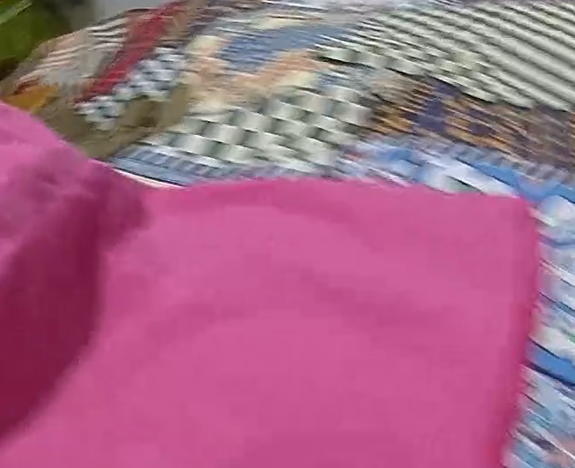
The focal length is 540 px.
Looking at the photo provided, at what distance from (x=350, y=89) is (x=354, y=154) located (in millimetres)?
74

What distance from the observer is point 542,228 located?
0.863 ft

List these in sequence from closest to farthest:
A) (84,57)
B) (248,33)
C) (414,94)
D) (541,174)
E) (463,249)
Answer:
1. (463,249)
2. (541,174)
3. (414,94)
4. (248,33)
5. (84,57)

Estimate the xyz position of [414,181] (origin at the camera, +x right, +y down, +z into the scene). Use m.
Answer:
(0.068, -0.030, 0.292)

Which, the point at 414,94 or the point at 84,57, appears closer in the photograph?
the point at 414,94

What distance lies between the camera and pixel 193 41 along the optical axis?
57.9cm

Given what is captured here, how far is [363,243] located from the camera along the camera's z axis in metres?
0.21

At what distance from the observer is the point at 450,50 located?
0.46 metres

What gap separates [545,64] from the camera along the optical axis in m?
0.42

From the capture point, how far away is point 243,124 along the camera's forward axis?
358 mm

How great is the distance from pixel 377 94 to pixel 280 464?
284 millimetres

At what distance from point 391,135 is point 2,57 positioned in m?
1.50

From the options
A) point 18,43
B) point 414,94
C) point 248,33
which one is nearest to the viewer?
point 414,94

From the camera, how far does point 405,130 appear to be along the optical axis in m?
0.34

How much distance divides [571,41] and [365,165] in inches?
11.09

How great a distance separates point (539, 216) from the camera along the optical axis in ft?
0.88

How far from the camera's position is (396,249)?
20.7cm

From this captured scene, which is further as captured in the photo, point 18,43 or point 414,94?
point 18,43

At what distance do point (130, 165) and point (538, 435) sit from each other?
0.28 meters

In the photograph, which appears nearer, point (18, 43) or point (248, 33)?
point (248, 33)

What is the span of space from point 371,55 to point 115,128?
223 millimetres

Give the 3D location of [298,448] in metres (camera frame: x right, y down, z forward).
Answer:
(0.003, 0.060, 0.146)

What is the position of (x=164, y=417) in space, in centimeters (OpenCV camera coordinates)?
(-3.8, 5.5, 15.8)
